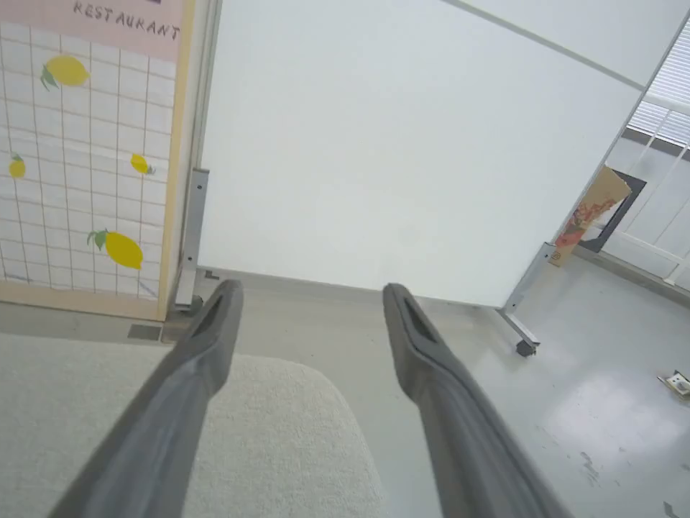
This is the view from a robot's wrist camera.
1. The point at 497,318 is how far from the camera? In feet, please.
4.3 feet
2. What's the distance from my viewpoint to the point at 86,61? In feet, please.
1.7 feet
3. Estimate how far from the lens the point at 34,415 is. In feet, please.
0.8 feet
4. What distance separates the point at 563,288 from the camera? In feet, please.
5.8 feet
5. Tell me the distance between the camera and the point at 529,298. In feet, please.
5.1 feet
